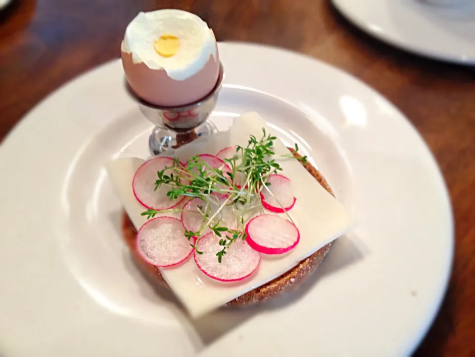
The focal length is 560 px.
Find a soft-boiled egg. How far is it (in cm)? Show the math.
Location: (170, 57)
Opposite edges: (130, 22), (209, 92)
Size in pixels = √((209 - 130)² + (92 - 22)²) = 106 px
Physical size ≈ 5.1 cm
Distance = focal length · physical size / size in pixels = 560 · 5.1 / 106 = 26.9 cm
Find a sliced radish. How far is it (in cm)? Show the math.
Location: (229, 261)
Opposite edges: (194, 254), (258, 265)
Size in pixels = √((258 - 194)² + (265 - 254)²) = 65 px
Physical size ≈ 3.0 cm
Distance = focal length · physical size / size in pixels = 560 · 3.0 / 65 = 25.8 cm
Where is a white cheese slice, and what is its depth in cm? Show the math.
Location: (305, 215)
Opposite edges: (133, 221), (349, 215)
Size in pixels = √((349 - 133)² + (221 - 215)²) = 216 px
Physical size ≈ 10.5 cm
Distance = focal length · physical size / size in pixels = 560 · 10.5 / 216 = 27.2 cm
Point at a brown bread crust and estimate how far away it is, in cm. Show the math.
Location: (257, 292)
Opposite edges: (135, 261), (325, 255)
Size in pixels = √((325 - 135)² + (261 - 255)²) = 190 px
Physical size ≈ 9.2 cm
Distance = focal length · physical size / size in pixels = 560 · 9.2 / 190 = 27.1 cm
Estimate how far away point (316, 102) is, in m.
0.341
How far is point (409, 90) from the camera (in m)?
0.360
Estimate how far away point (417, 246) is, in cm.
27.7
